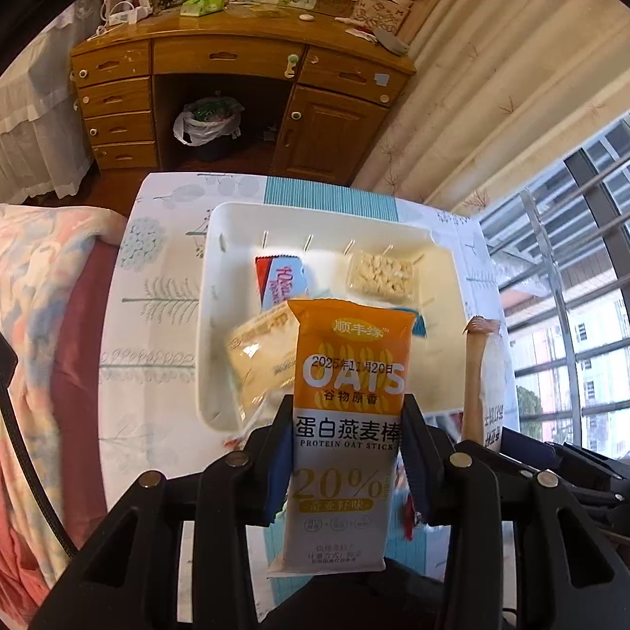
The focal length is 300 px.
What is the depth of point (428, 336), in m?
0.43
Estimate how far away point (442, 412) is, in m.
0.33
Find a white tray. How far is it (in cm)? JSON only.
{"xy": [242, 230], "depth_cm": 34.5}
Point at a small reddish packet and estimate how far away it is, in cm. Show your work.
Position in the image: (279, 274)
Edge pixels: (258, 284), (304, 278)
Span in pixels = √((304 - 258)² + (284 - 278)²) = 46 px
True span ≈ 5.6 cm
Depth = focal length × true span / span in pixels = 300 × 5.6 / 46 = 36.5 cm
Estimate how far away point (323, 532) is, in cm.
9.4
